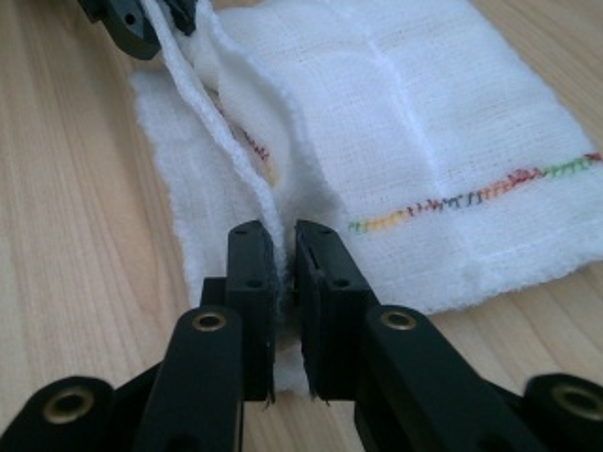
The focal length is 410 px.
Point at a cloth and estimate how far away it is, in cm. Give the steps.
Position in the image: (357, 115)
Endpoints: (157, 156), (600, 156)
Apparent size = 600 - 157 = 443 px
Physical size: about 14.0 cm
Depth = focal length * physical size / apparent size = 410 * 14.0 / 443 = 13.0 cm
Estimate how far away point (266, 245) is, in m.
0.093
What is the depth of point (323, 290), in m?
0.073
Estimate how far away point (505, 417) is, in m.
0.048
